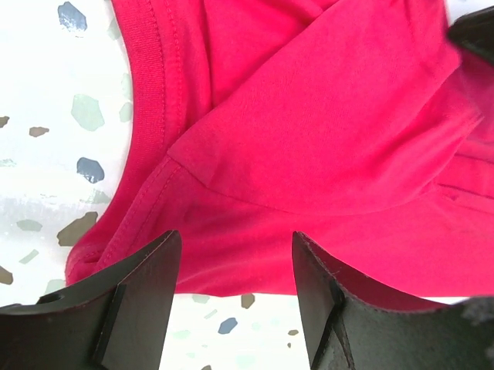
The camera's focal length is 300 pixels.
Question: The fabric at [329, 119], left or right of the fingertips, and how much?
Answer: Right: 6.0 cm

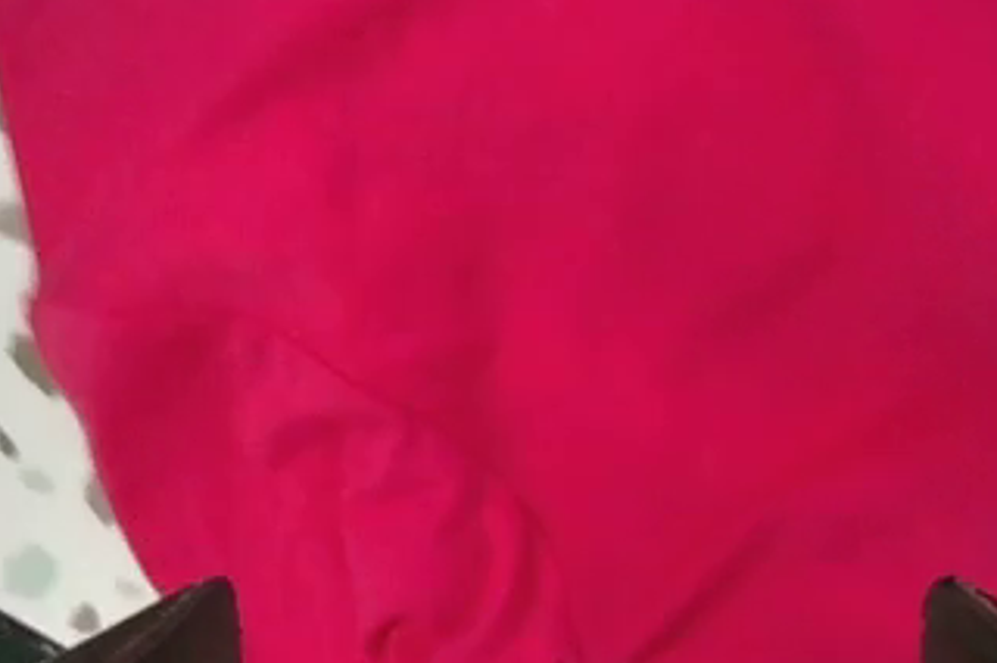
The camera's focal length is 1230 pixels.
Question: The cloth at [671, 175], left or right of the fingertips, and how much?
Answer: Right: 1.9 cm

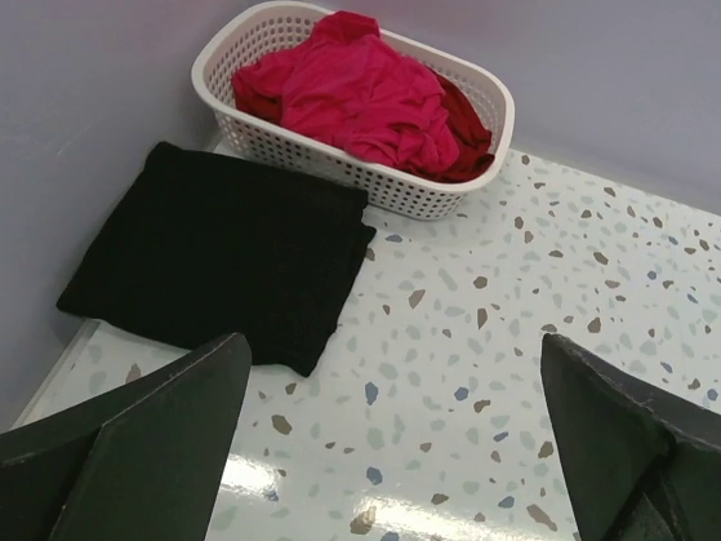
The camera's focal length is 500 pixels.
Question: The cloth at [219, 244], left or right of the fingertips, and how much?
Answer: Left: 19.0 cm

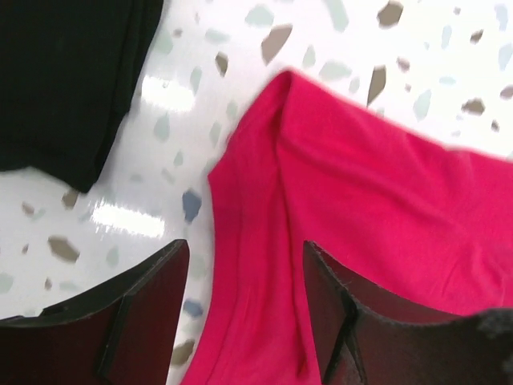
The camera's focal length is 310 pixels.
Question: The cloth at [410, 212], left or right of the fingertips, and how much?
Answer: Right: 11.2 cm

